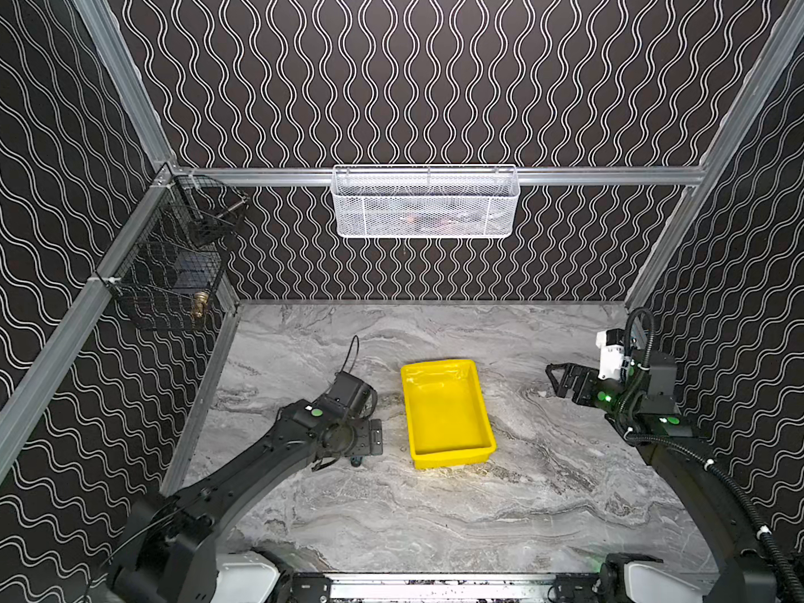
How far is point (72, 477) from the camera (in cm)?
68.9
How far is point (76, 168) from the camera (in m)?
0.70
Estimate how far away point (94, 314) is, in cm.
68.6
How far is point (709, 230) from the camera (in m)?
0.96
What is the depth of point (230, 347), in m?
1.13
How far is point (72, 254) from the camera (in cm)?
68.0
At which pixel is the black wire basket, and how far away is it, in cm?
(172, 268), 93.5 cm
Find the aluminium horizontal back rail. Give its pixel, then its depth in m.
(180, 176), 0.928 m
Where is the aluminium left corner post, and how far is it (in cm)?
(103, 27), 72.2 cm
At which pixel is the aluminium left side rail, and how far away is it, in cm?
(71, 356), 63.6 cm
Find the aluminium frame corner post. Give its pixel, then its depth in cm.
(771, 49), 76.2 cm
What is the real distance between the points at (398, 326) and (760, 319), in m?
0.80
